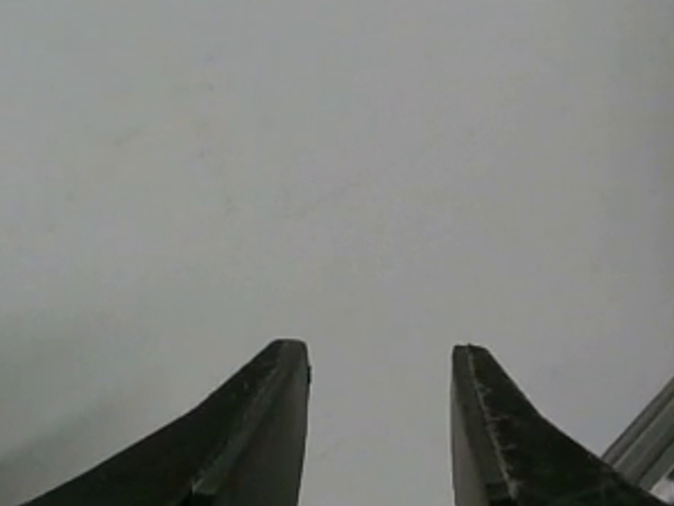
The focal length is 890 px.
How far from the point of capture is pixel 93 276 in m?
0.228

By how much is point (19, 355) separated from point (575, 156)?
0.244 m

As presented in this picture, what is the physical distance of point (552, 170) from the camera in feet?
1.186

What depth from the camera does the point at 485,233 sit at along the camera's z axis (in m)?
0.332

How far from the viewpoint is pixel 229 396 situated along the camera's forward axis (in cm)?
11.6

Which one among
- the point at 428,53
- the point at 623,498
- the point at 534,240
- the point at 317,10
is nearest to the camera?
the point at 623,498

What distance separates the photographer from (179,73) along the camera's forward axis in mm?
243

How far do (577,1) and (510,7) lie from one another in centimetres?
4.8

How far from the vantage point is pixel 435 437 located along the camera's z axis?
12.51 inches

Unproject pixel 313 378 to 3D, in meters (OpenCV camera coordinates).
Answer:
(-0.007, 0.039, 0.278)

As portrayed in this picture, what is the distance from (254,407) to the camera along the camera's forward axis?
11.1 cm

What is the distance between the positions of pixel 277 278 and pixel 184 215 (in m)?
0.037

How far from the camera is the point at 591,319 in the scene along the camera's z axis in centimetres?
38.5

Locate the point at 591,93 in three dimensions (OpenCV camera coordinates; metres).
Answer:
(0.111, -0.069, 0.378)

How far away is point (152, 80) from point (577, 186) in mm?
204

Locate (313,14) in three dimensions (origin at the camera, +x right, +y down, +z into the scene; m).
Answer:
(-0.007, -0.073, 0.273)

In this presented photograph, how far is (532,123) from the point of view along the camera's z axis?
13.80 inches

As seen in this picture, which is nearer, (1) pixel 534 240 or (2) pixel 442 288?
(2) pixel 442 288

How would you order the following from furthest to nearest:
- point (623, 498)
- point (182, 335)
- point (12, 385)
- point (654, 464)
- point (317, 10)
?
point (654, 464) > point (317, 10) > point (182, 335) > point (12, 385) > point (623, 498)

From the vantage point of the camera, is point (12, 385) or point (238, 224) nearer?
point (12, 385)

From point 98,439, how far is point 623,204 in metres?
0.266

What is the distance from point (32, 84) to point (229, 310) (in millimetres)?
80

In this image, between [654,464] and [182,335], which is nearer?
[182,335]
